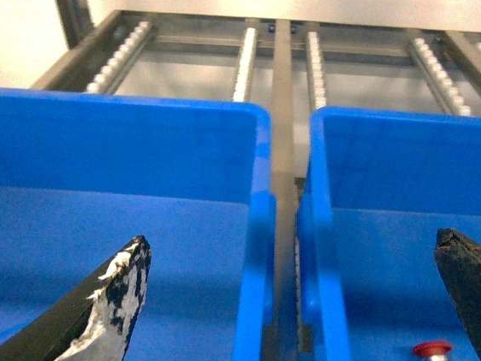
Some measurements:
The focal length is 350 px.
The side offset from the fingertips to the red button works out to 147 mm to the right.
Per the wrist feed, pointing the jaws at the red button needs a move down.
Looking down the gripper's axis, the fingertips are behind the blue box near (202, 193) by 305 mm.
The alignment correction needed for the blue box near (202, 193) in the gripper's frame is 91 mm to the left and 190 mm down.
